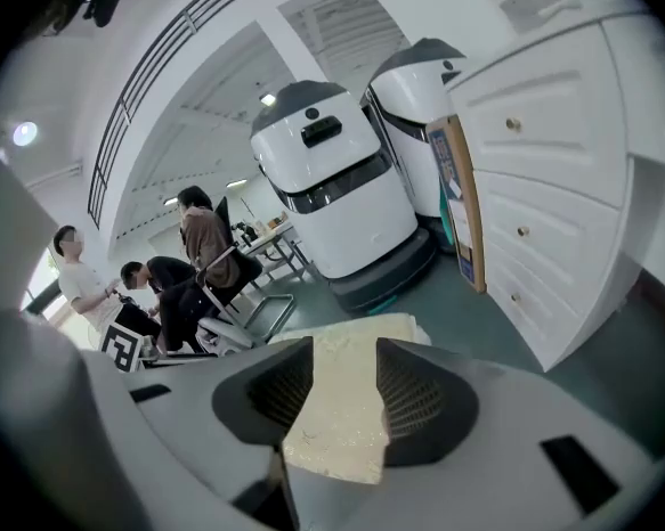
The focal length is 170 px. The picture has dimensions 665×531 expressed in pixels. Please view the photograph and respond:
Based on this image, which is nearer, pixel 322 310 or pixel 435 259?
pixel 435 259

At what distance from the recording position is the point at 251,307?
1.91 metres

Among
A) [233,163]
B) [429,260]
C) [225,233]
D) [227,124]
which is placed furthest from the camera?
[233,163]

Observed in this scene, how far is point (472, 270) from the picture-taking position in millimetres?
589

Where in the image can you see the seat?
(348, 364)

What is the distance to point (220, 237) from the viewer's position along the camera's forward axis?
1.06 meters

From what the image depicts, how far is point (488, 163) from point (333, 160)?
1.773 feet

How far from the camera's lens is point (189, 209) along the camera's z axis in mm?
978

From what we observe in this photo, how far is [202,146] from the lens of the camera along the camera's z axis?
8.557 feet

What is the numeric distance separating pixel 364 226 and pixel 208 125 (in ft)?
11.03

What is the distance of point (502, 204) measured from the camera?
0.989 ft

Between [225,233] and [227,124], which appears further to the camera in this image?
[227,124]

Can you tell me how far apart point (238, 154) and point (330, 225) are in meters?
5.09

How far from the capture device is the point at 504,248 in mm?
357

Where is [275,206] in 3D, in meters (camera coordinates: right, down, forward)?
(-2.215, -2.240, 6.272)

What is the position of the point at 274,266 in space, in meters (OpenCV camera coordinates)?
(-0.715, 0.010, 2.070)

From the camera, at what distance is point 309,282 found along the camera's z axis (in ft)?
5.02

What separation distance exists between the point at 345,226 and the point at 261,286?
190.7cm
